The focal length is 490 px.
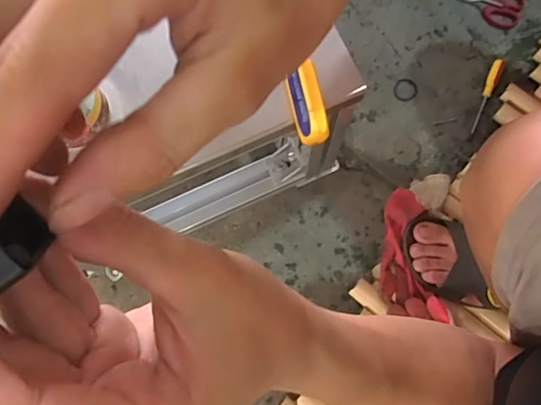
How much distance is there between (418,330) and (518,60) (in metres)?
0.630

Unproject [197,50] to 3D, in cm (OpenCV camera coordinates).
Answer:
(-2.0, -4.1, 13.4)

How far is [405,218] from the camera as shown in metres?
0.641

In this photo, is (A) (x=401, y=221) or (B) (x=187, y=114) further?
(A) (x=401, y=221)

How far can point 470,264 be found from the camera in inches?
24.37

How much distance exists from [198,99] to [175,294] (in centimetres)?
6.3

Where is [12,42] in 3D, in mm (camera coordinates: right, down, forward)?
(-56, -35, 107)

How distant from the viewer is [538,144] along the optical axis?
9.52 inches

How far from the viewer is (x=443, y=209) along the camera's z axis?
0.673m

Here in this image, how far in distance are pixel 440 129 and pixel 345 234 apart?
22.0 cm

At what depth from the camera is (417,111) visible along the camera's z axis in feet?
2.458

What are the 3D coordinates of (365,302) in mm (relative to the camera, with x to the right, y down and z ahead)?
(125, 131, 639)

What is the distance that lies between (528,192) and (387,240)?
417mm

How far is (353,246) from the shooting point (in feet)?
2.321

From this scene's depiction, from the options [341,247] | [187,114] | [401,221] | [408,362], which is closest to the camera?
[187,114]

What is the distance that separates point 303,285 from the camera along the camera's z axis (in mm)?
701

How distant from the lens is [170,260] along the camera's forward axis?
0.157 metres

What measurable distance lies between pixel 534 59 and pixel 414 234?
35.8 cm

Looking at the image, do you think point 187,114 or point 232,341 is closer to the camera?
point 187,114

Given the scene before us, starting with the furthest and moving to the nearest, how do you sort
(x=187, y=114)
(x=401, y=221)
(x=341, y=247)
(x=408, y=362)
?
(x=341, y=247) > (x=401, y=221) > (x=408, y=362) > (x=187, y=114)

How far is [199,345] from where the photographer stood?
0.156 metres

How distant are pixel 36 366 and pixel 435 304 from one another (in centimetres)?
52.6

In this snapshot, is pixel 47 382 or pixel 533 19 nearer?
pixel 47 382
